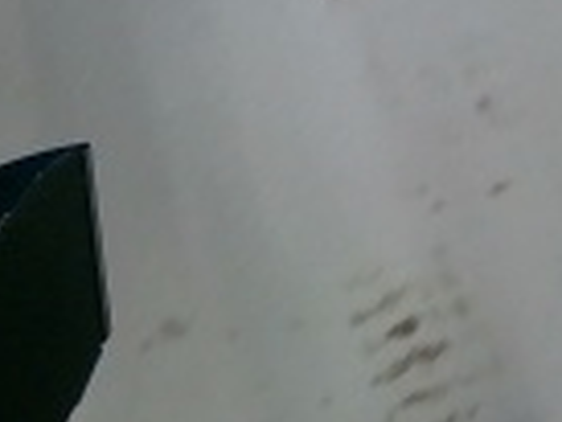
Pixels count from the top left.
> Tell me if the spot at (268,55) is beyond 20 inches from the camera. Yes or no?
no
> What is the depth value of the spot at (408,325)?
The range from the camera to the spot at (408,325) is 12.2 inches.
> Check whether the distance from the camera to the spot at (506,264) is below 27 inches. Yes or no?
yes
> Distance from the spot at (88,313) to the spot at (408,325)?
A string stretched from the spot at (408,325) to the spot at (88,313) would measure 8.7 inches.
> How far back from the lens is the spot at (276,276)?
The spot at (276,276) lies at roughly 12.5 inches from the camera.
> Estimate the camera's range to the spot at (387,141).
The distance between the lens and the spot at (387,141) is 12.7 inches.
